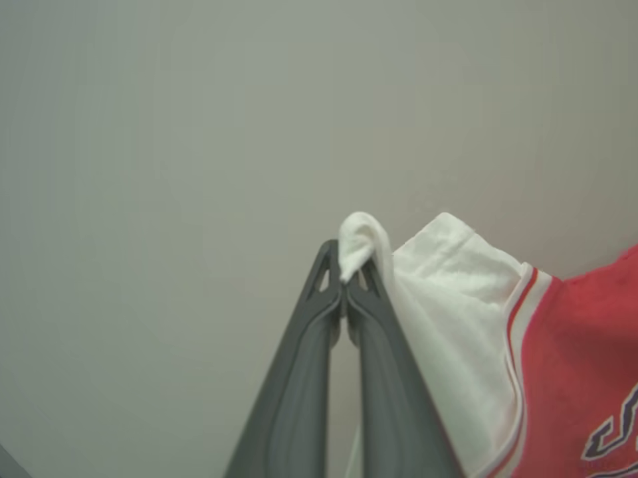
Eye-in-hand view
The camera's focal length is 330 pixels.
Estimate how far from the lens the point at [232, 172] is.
Roughly 293 mm from the viewpoint.

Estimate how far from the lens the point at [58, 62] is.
Roughly 284 mm from the viewpoint.

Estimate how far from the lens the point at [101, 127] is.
Roughly 291 mm from the viewpoint.

